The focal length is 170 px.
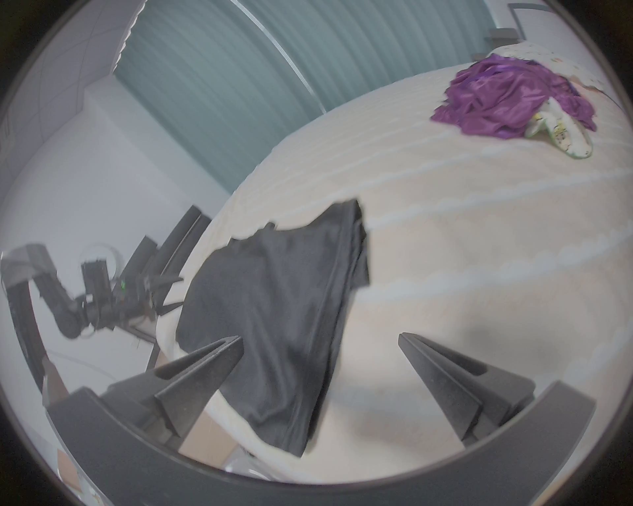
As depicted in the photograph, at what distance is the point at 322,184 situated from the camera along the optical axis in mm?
289

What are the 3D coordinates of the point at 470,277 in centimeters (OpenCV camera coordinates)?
(10.5, 1.6, 9.1)

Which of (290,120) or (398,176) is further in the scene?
(290,120)

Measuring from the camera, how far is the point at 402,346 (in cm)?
8.9

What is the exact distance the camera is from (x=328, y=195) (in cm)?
25.4

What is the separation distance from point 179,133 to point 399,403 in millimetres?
2629

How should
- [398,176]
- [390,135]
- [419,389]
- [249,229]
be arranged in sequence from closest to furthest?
[419,389] < [398,176] < [390,135] < [249,229]

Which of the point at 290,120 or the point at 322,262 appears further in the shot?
the point at 290,120

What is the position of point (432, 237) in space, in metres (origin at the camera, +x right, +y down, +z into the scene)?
(0.096, -0.014, 0.124)

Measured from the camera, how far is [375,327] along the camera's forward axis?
110 mm

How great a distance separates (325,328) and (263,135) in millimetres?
1901

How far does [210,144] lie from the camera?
5.117ft

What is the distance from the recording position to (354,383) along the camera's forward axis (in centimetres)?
9.3

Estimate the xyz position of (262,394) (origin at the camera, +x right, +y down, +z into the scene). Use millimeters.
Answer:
(-45, 118, 115)

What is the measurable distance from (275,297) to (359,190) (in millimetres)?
171

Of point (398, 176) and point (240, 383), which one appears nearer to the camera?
point (240, 383)

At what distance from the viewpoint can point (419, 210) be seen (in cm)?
14.7

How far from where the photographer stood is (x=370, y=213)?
0.18 meters

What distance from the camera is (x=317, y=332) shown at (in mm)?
119

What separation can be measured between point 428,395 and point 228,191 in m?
2.62

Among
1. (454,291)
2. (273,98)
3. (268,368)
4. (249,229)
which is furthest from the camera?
(273,98)

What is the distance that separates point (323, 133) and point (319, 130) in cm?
12.1

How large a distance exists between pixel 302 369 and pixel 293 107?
1.75 m
